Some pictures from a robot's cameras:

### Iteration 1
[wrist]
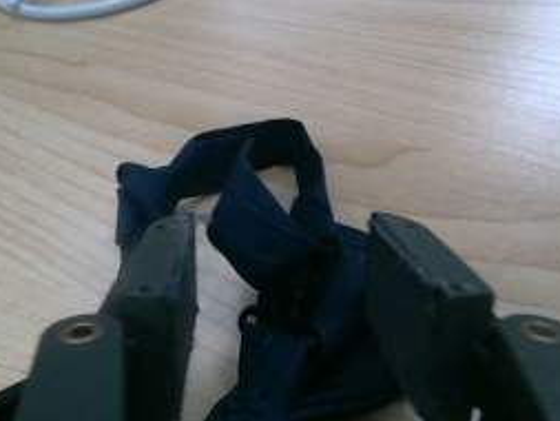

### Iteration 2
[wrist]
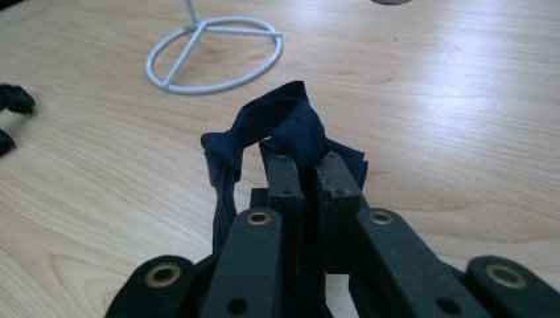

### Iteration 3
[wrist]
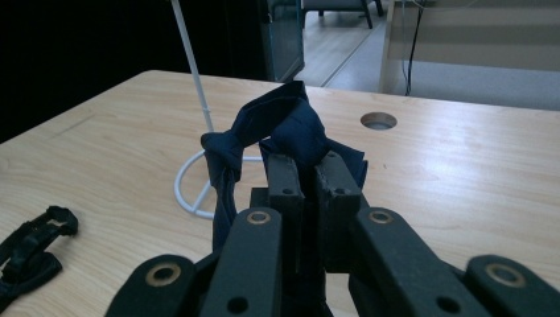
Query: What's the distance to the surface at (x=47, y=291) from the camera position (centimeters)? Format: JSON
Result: {"result_cm": 24.6}
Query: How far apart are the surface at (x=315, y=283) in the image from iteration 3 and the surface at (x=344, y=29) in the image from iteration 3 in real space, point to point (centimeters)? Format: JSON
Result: {"result_cm": 326.4}
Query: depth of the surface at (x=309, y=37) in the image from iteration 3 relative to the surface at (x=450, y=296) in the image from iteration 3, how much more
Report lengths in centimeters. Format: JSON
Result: {"result_cm": 284.7}
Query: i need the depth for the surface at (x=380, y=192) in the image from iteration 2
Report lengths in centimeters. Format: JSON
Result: {"result_cm": 16.8}
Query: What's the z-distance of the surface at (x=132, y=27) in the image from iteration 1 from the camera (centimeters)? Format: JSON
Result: {"result_cm": 20.7}
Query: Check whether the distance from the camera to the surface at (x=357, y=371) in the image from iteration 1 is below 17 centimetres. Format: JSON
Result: {"result": true}
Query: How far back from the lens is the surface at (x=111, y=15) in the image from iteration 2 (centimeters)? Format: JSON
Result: {"result_cm": 38.5}
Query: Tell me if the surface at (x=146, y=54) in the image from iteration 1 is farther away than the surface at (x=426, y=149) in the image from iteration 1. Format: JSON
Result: {"result": true}
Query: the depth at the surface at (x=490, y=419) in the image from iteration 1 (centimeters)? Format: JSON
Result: {"result_cm": 6.8}
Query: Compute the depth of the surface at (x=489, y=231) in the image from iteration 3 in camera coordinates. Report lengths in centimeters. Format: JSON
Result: {"result_cm": 24.9}
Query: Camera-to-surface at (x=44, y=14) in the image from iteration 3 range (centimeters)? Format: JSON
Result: {"result_cm": 93.3}
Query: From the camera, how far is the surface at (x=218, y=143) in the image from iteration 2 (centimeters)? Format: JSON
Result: {"result_cm": 11.3}
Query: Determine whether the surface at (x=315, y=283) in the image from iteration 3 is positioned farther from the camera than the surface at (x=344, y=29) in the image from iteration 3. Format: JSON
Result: {"result": false}
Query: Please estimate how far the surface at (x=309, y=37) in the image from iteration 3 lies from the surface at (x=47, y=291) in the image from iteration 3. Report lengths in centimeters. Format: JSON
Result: {"result_cm": 300.9}
